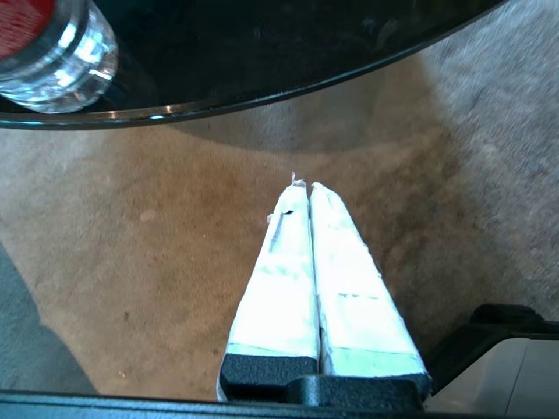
The range from the camera to the point at (0, 217) is 649 mm.
The point at (466, 203) lies at a distance from the point at (0, 217) of about 811 mm.
The Euclidean distance from the point at (232, 256) to the point at (120, 253) measures 194 mm.
The distance between the camera and the point at (466, 203) comes out to 651 mm.
